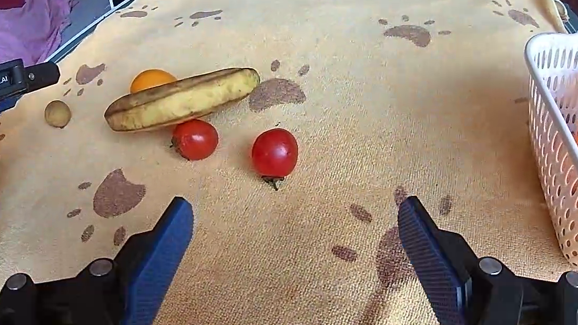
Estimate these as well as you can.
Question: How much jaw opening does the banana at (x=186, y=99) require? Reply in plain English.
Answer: For the banana at (x=186, y=99), the width is 1.0 inches.

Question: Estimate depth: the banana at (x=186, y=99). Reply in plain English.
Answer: The distance between the lens and the banana at (x=186, y=99) is 7.5 inches.

